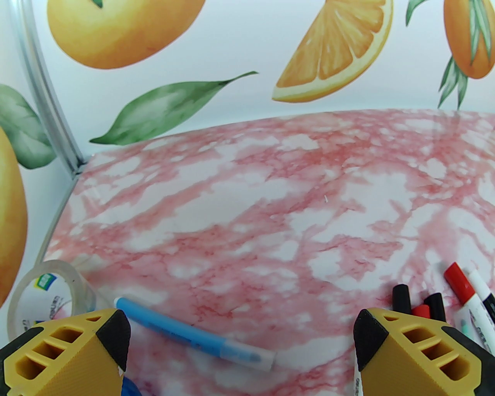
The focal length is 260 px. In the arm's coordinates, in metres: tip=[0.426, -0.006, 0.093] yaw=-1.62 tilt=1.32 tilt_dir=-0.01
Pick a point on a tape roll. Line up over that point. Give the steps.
Tape roll: at (50, 287)
Going straight down, the gripper lands at: (248, 360)
Gap right in the image ≈ -0.173 m
Gap up in the image ≈ 0.045 m
Image right, in the arm's axes = (cos(yaw), sin(yaw)) = (cos(-1.62), sin(-1.62)) = (-0.049, -0.999)
Image up, in the arm's axes = (-sin(yaw), cos(yaw)) = (0.999, -0.049)
Move = gap right * image right + gap up * image up = -0.173 * (-0.049, -0.999) + 0.045 * (0.999, -0.049) = (0.053, 0.171) m
Goal = tip + move = (0.426, -0.006) + (0.053, 0.171) = (0.479, 0.165) m
Distance to move = sqrt(0.053^2 + 0.171^2) = 0.179 m
Already lined up (within 0.02 m)? 0.179 >= 0.02, so no
